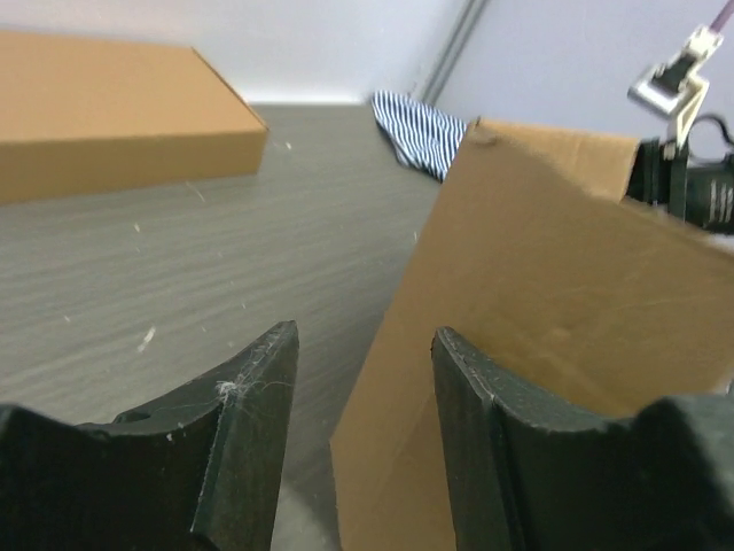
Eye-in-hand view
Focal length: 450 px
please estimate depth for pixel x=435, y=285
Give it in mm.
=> 187
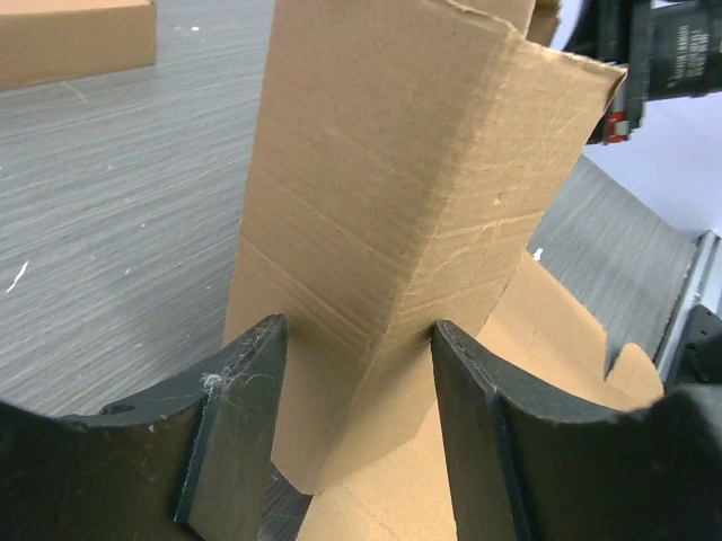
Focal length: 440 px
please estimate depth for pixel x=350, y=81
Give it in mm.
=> 115
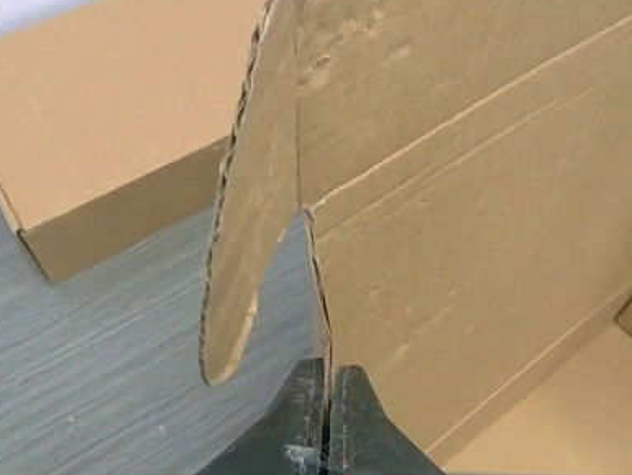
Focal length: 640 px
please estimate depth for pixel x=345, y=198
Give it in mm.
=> 142
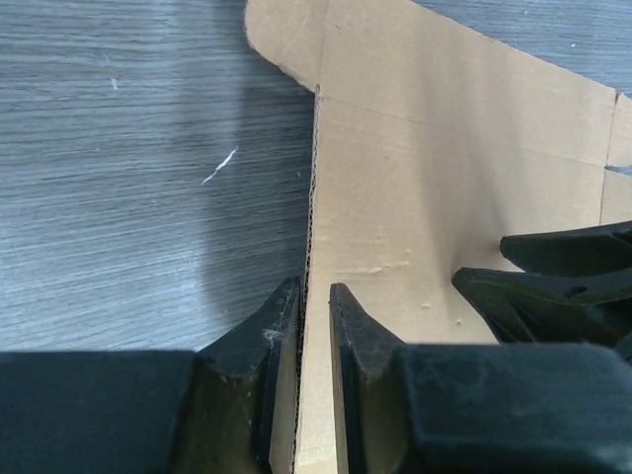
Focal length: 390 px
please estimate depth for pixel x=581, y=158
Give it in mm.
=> 285
